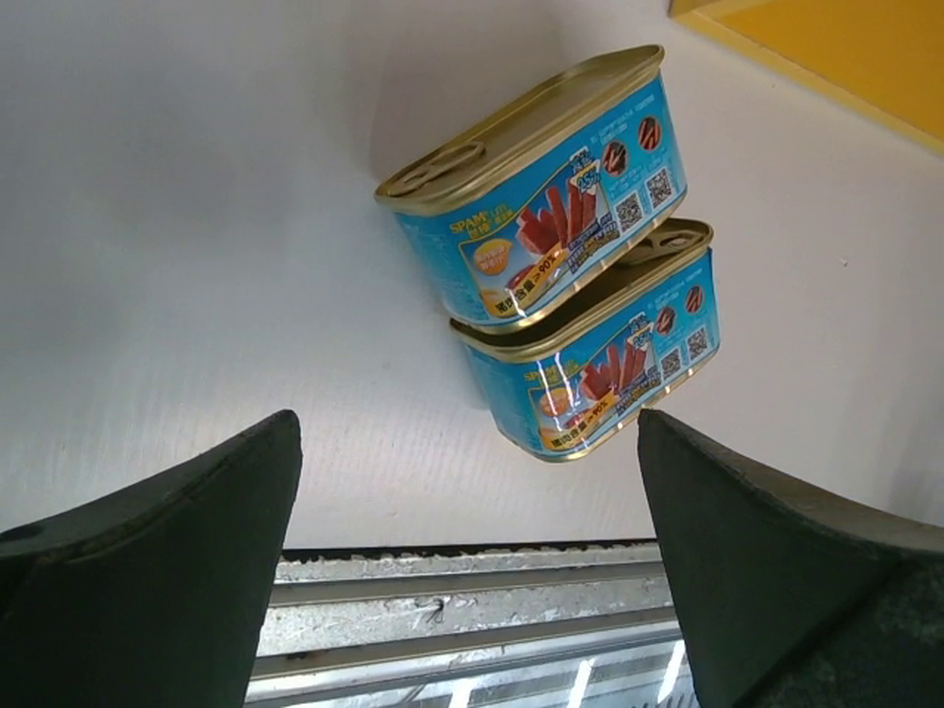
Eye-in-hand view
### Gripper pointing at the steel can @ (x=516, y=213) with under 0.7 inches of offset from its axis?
no

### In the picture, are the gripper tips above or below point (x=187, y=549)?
above

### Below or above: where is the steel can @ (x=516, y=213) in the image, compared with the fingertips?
above

